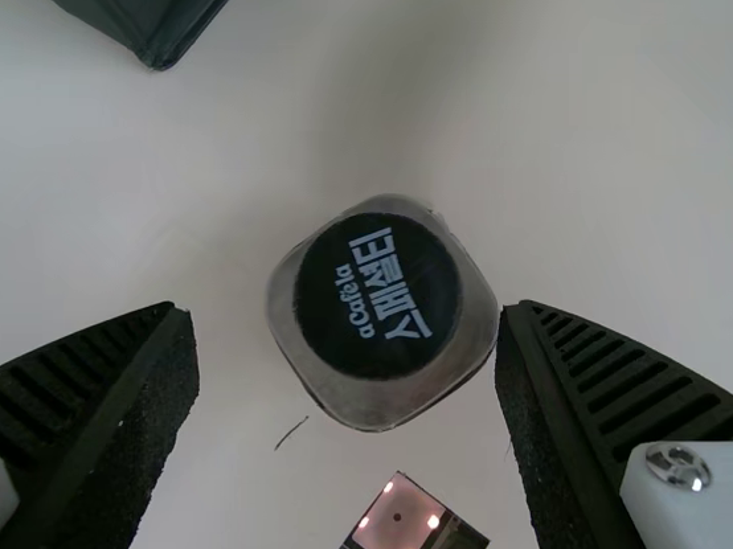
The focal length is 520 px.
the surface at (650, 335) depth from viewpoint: 0.270 metres
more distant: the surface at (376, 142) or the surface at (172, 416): the surface at (376, 142)
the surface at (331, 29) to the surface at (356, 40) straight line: 0.016 metres
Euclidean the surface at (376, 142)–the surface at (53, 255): 0.189 metres
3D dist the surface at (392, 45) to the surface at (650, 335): 0.215 metres
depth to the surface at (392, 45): 0.295 metres
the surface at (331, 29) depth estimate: 0.298 metres
